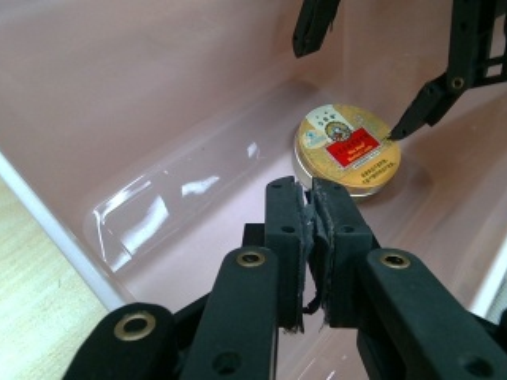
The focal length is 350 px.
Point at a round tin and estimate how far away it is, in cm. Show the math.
Pixel: (347, 154)
Edge pixels: (294, 139), (400, 161)
Size in pixels = sqrt((400 - 294)**2 + (161 - 139)**2) = 108 px
Actual size ~ 7.0 cm
Distance = focal length * actual size / size in pixels = 350 * 7.0 / 108 = 22.7 cm
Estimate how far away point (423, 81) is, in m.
0.219
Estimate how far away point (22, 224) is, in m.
0.191
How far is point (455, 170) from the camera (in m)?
0.236
